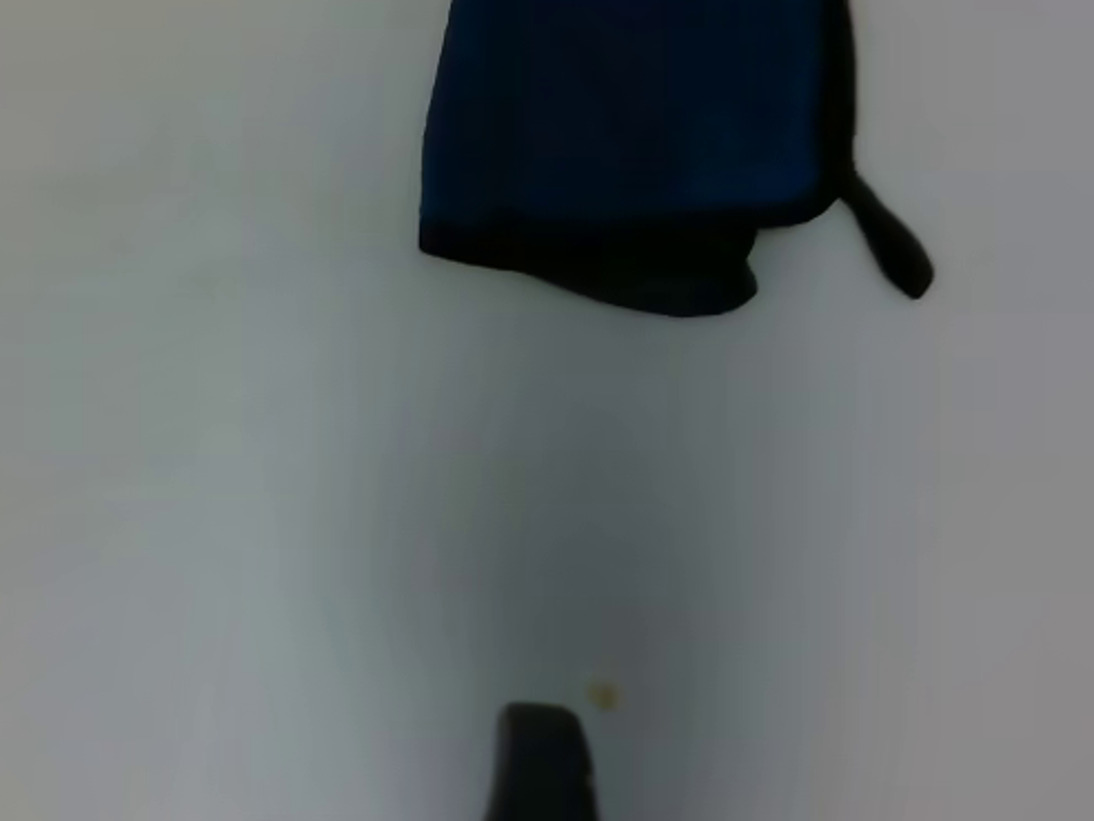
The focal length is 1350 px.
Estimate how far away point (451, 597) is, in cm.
38.7
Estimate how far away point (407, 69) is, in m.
0.402
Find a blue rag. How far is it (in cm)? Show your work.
Position in the image: (642, 107)
Edge pixels: (433, 100), (855, 100)
Size in the image = 855 - 433 = 422 px
Real size ~ 12.5 cm
Distance from the camera = focal length * real size / size in the image = 1350 * 12.5 / 422 = 40.0 cm
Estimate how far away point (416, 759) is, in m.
0.382
